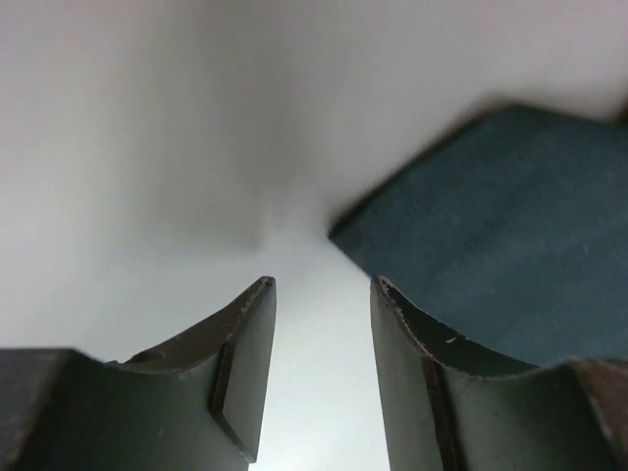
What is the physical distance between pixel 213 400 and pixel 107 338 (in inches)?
4.95

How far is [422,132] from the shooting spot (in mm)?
153

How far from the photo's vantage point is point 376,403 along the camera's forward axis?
9.06 inches

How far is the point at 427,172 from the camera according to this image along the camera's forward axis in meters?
0.159

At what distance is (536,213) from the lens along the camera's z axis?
0.574ft

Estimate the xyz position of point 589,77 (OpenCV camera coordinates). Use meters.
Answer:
(0.111, -0.065, 0.155)

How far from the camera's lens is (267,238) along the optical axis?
162 mm

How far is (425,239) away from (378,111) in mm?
62

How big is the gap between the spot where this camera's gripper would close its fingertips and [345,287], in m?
0.036

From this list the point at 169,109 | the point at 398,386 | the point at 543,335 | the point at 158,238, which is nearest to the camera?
the point at 398,386

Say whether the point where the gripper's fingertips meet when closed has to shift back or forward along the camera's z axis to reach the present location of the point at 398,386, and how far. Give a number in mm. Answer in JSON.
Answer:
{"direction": "back", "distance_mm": 56}

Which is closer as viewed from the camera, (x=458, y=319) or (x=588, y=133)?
(x=588, y=133)

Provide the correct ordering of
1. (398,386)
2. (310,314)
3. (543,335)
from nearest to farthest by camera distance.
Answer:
(398,386) < (310,314) < (543,335)

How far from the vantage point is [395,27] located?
0.432 ft

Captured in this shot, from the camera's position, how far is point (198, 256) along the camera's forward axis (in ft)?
0.522

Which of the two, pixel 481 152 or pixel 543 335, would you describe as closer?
pixel 481 152

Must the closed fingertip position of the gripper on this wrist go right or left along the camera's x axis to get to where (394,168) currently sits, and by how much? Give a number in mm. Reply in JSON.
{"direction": "right", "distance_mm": 30}

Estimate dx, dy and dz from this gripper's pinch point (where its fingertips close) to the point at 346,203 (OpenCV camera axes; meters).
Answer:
(0.011, -0.033, 0.012)

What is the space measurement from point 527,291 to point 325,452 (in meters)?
0.158

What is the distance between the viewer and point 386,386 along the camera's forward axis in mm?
112

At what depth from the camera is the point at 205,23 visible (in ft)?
0.394

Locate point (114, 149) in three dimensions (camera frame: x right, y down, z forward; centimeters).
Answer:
(-7.1, -3.0, 13.3)

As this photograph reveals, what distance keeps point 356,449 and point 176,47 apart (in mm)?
248

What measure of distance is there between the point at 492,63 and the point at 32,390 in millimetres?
164

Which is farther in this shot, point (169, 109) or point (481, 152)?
point (481, 152)

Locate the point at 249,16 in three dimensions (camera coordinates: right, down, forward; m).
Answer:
(-0.022, -0.070, 0.122)
